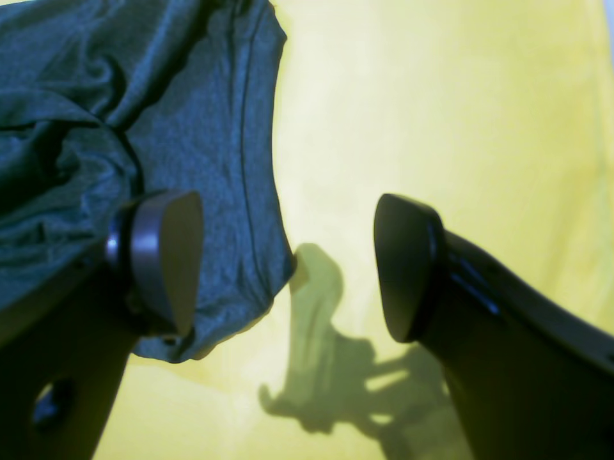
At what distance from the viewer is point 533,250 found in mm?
199

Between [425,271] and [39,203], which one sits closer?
[425,271]

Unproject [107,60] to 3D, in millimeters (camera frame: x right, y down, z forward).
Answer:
(-134, -114, 226)

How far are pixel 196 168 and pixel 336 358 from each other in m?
0.14

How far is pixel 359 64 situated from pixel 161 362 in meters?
0.22

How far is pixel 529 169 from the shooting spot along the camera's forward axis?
20.4cm

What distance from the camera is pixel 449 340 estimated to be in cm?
7.9

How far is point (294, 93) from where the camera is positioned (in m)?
0.22

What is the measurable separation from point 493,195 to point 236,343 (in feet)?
0.55

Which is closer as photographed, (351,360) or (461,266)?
(461,266)

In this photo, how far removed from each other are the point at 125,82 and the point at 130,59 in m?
0.02

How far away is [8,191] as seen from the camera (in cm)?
21.3

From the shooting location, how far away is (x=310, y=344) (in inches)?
7.83

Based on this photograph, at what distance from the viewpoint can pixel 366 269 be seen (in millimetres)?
202

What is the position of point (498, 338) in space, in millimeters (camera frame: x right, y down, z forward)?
(35, 20, 66)

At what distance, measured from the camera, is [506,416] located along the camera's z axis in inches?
2.59

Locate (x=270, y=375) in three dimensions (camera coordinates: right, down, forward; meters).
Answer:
(-0.021, 0.083, 0.198)

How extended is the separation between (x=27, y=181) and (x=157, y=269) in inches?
8.18

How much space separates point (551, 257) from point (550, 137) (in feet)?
0.22

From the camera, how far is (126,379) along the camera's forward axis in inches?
7.94

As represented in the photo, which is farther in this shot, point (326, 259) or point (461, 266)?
point (326, 259)
